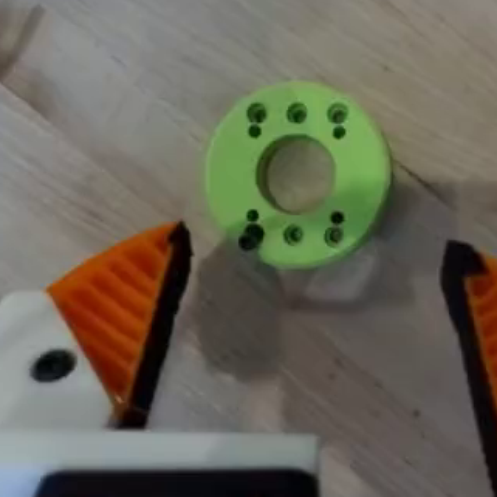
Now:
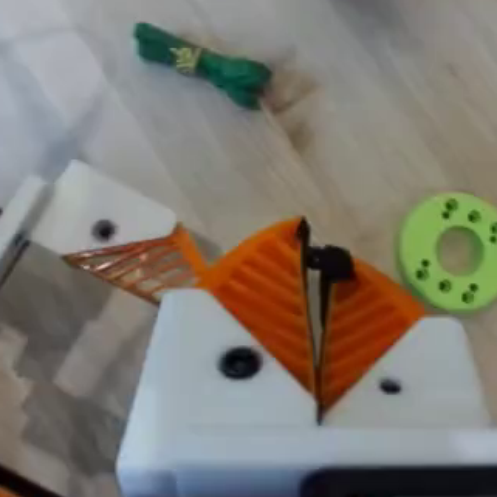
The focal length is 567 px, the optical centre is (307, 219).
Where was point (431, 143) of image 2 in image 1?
[221, 22]
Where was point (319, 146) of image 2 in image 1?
[70, 95]
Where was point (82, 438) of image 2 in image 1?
out of view
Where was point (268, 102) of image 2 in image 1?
out of view
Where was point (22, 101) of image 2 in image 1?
out of view
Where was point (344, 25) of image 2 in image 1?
out of view
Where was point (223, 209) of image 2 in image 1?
out of view
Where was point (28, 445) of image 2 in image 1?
out of view
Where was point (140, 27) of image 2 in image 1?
out of view
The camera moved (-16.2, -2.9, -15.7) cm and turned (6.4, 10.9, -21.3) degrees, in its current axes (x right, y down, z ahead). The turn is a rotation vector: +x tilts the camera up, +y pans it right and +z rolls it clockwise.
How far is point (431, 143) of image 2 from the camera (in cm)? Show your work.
In image 1: (221, 22)
Lens distortion: small
With the camera's turn undone = (221, 22) rotated by (-6.4, -10.9, 21.3) degrees = (181, 47)
Parallax in x = 181 - 431 = -250 px
Pixels from centre = 181 - 307 = -126 px
Depth = (focal length × move right - pixels from centre × move ahead) / parallax = (567 × (-16.2) - (-126) × (-15.7)) / (-250) = (-9185.4 - 1978.2) / (-250) = -11163.6 / (-250) = 44.7 cm
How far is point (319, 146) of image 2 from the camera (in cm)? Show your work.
In image 1: (70, 95)
Lens distortion: small
With the camera's turn undone = (70, 95) rotated by (-6.4, -10.9, 21.3) degrees = (-1, 47)
Parallax in x = -1 - 319 = -320 px
Pixels from centre = -1 - 307 = -308 px
Depth = (focal length × move right - pixels from centre × move ahead) / parallax = (567 × (-16.2) - (-308) × (-15.7)) / (-320) = (-9185.4 - 4835.6) / (-320) = -14021 / (-320) = 43.8 cm
